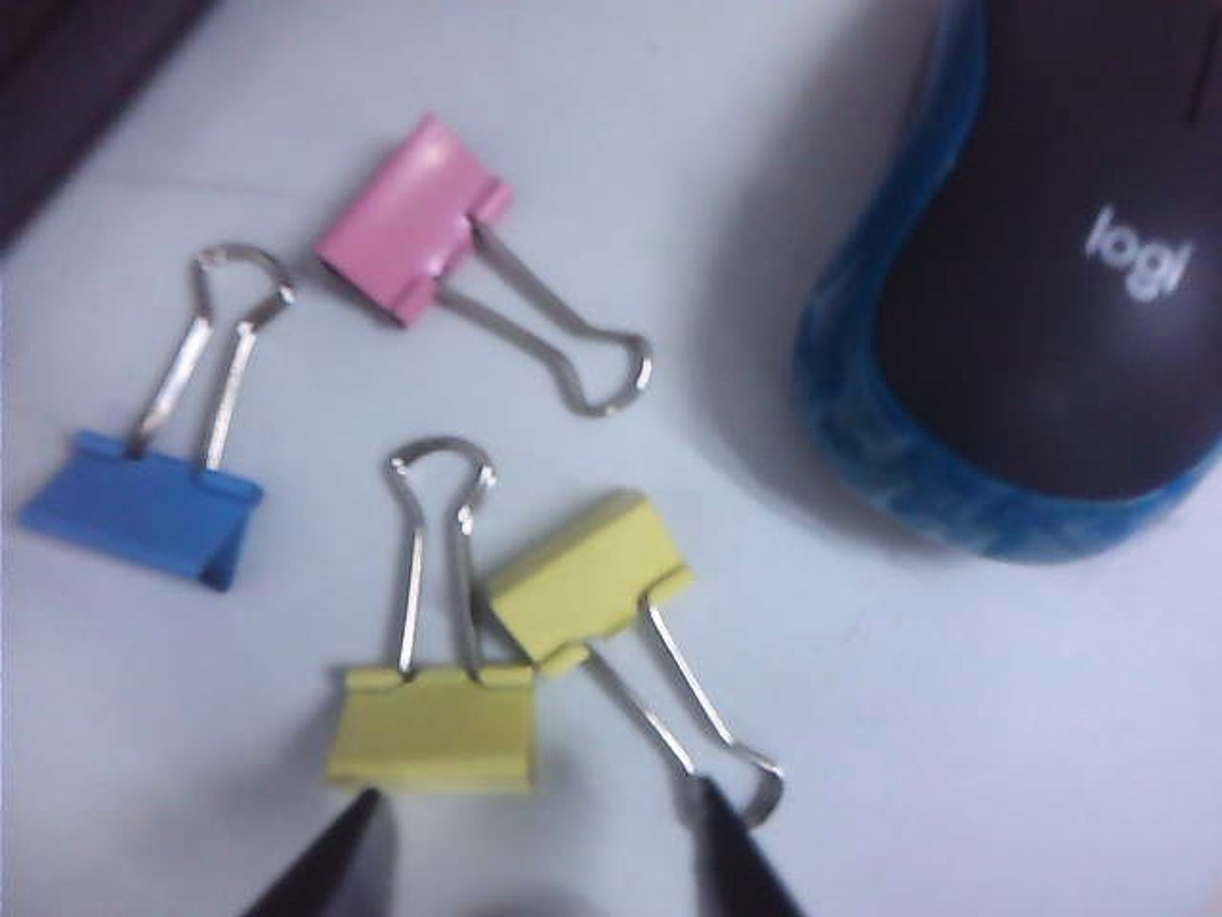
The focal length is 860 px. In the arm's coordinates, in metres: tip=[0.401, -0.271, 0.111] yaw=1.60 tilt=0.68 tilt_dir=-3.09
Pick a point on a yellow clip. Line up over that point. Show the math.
Yellow clip: pixel (575, 591)
Spot straight below the gripper: (563, 764)
Error right in the picture ≈ 0.002 m
Error up in the picture ≈ 0.024 m
Picture right, in the arm's axes = (cos(yaw), sin(yaw)) = (cos(1.60), sin(1.60)) = (-0.029, 1.000)
Picture up, in the arm's axes = (-sin(yaw), cos(yaw)) = (-1.000, -0.029)
Move = error right * picture right + error up * picture up = 0.002 * (-0.029, 1.000) + 0.024 * (-1.000, -0.029) = (-0.024, 0.001) m
Goal = tip + move = (0.401, -0.271) + (-0.024, 0.001) = (0.377, -0.270) m
Distance to move = sqrt((-0.024)^2 + 0.001^2) = 0.024 m
Lined up already (within 0.02 m)? 0.024 >= 0.02, so no
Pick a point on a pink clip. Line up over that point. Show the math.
Pink clip: pixel (401, 237)
Spot straight below the gripper: (563, 764)
Error right in the picture ≈ -0.025 m
Error up in the picture ≈ 0.073 m
Picture right, in the arm's axes = (cos(yaw), sin(yaw)) = (cos(1.60), sin(1.60)) = (-0.029, 1.000)
Picture up, in the arm's axes = (-sin(yaw), cos(yaw)) = (-1.000, -0.029)
Move = error right * picture right + error up * picture up = -0.025 * (-0.029, 1.000) + 0.073 * (-1.000, -0.029) = (-0.072, -0.027) m
Goal = tip + move = (0.401, -0.271) + (-0.072, -0.027) = (0.329, -0.298) m
Distance to move = sqrt((-0.072)^2 + (-0.027)^2) = 0.077 m
Lined up already (within 0.02 m)? 0.077 >= 0.02, so no
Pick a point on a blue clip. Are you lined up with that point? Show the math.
Blue clip: pixel (159, 511)
Spot straight below the gripper: (563, 764)
Error right in the picture ≈ -0.055 m
Error up in the picture ≈ 0.034 m
Picture right, in the arm's axes = (cos(yaw), sin(yaw)) = (cos(1.60), sin(1.60)) = (-0.029, 1.000)
Picture up, in the arm's axes = (-sin(yaw), cos(yaw)) = (-1.000, -0.029)
Move = error right * picture right + error up * picture up = -0.055 * (-0.029, 1.000) + 0.034 * (-1.000, -0.029) = (-0.032, -0.056) m
Goal = tip + move = (0.401, -0.271) + (-0.032, -0.056) = (0.369, -0.327) m
Distance to move = sqrt((-0.032)^2 + (-0.056)^2) = 0.064 m
Lined up (within 0.02 m)? 0.064 >= 0.02, so no
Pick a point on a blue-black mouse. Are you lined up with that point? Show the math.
Blue-black mouse: pixel (1007, 377)
Spot straight below the gripper: (563, 764)
Error right in the picture ≈ 0.051 m
Error up in the picture ≈ 0.050 m
Picture right, in the arm's axes = (cos(yaw), sin(yaw)) = (cos(1.60), sin(1.60)) = (-0.029, 1.000)
Picture up, in the arm's axes = (-sin(yaw), cos(yaw)) = (-1.000, -0.029)
Move = error right * picture right + error up * picture up = 0.051 * (-0.029, 1.000) + 0.050 * (-1.000, -0.029) = (-0.051, 0.050) m
Goal = tip + move = (0.401, -0.271) + (-0.051, 0.050) = (0.350, -0.221) m
Distance to move = sqrt((-0.051)^2 + 0.050^2) = 0.071 m
Lined up (within 0.02 m)? 0.071 >= 0.02, so no
